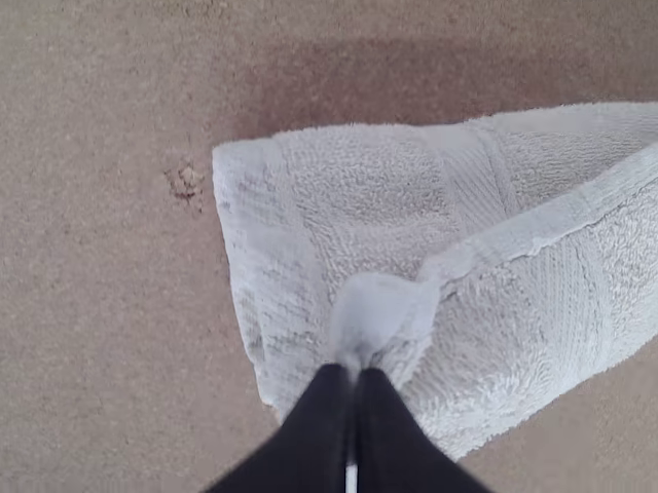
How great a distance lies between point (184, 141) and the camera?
188 mm

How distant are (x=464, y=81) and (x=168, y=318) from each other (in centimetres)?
14.3

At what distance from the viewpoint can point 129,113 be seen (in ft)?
0.599

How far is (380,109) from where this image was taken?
0.203 meters

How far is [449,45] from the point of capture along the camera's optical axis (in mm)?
206

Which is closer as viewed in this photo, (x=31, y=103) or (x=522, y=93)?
(x=31, y=103)

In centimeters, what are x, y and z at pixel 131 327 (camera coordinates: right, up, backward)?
(-8.1, -2.5, -19.0)

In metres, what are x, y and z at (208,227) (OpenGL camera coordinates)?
(-0.051, 0.010, -0.193)

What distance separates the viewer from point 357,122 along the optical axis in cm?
20.1

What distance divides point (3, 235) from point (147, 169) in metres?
0.065

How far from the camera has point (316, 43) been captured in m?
0.195

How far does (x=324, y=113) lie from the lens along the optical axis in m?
0.199

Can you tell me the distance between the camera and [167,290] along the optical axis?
19.2cm

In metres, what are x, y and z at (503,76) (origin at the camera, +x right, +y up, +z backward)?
(0.060, 0.073, -0.212)

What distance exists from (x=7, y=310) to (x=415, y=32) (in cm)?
19.2

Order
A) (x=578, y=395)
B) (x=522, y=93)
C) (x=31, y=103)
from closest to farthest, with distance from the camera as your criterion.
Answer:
(x=31, y=103), (x=522, y=93), (x=578, y=395)

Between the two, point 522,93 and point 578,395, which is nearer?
point 522,93

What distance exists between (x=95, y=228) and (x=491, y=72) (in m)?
0.163

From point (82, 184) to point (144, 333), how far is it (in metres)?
0.059

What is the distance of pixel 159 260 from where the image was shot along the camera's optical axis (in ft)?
0.625

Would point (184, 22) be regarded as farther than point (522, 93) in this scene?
No

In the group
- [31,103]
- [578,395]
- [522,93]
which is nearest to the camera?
[31,103]

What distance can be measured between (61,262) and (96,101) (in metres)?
0.060
